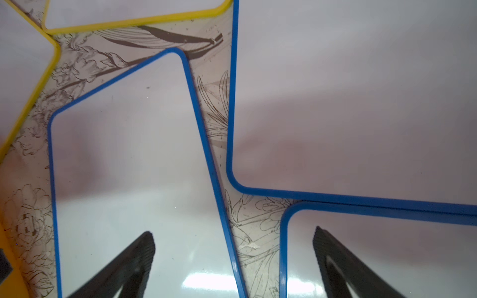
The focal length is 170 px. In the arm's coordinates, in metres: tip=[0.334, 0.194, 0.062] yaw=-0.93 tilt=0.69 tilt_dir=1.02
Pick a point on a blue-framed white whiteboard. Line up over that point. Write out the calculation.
Blue-framed white whiteboard: pixel (416, 247)
Spot straight below the gripper: (252, 219)
Gap right in the picture ≈ 0.111 m
Gap up in the picture ≈ -0.009 m
Picture right, in the arm's axes = (cos(yaw), sin(yaw)) = (cos(-0.93), sin(-0.93)) = (0.598, -0.802)
Picture up, in the arm's axes = (-sin(yaw), cos(yaw)) = (0.802, 0.598)
Move = gap right × picture right + gap up × picture up = 0.111 × (0.598, -0.802) + (-0.009) × (0.802, 0.598) = (0.059, -0.094) m
Goal = tip + move = (0.334, 0.194) + (0.059, -0.094) = (0.393, 0.100) m
Length of the move = √(0.059² + (-0.094)²) = 0.111 m
Lined up before moving (within 0.02 m)? 0.111 ≥ 0.02, so no
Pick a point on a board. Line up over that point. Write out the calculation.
Board: pixel (70, 16)
Spot straight below the gripper: (252, 219)
Gap right in the picture ≈ -0.263 m
Gap up in the picture ≈ 0.248 m
Picture right, in the arm's axes = (cos(yaw), sin(yaw)) = (cos(-0.93), sin(-0.93)) = (0.598, -0.802)
Picture up, in the arm's axes = (-sin(yaw), cos(yaw)) = (0.802, 0.598)
Move = gap right × picture right + gap up × picture up = -0.263 × (0.598, -0.802) + 0.248 × (0.802, 0.598) = (0.042, 0.359) m
Goal = tip + move = (0.334, 0.194) + (0.042, 0.359) = (0.376, 0.553) m
Length of the move = √(0.042² + 0.359²) = 0.361 m
Lined up before moving (within 0.02 m)? 0.361 ≥ 0.02, so no
